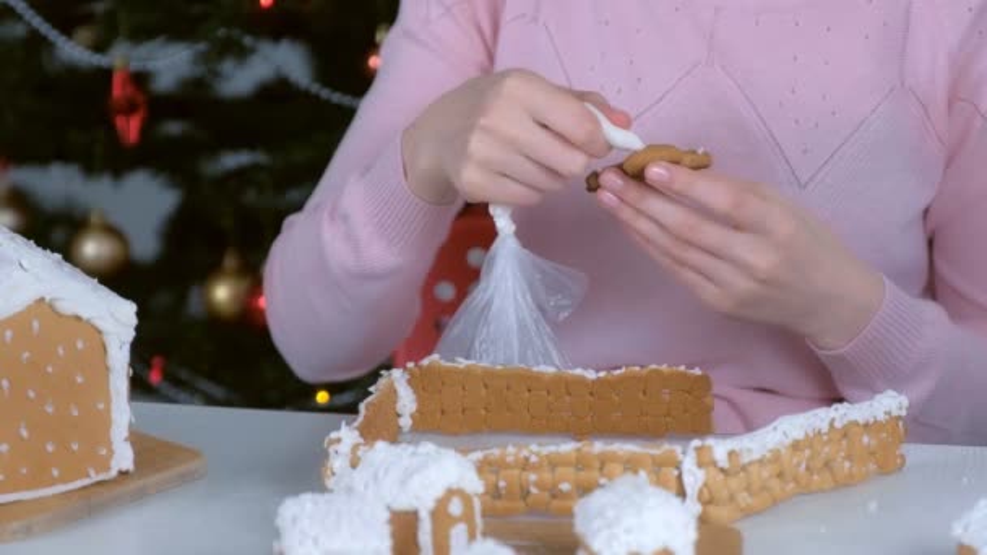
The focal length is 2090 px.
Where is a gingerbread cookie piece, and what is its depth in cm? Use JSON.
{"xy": [655, 156], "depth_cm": 104.5}
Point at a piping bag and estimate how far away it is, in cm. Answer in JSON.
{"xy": [520, 296], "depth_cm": 111.0}
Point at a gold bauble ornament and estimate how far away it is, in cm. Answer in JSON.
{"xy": [228, 288], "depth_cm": 212.8}
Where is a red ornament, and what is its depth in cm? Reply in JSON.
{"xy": [127, 106], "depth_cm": 212.2}
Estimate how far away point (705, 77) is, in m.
1.262
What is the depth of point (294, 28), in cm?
211.6
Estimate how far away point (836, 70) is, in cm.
124.9
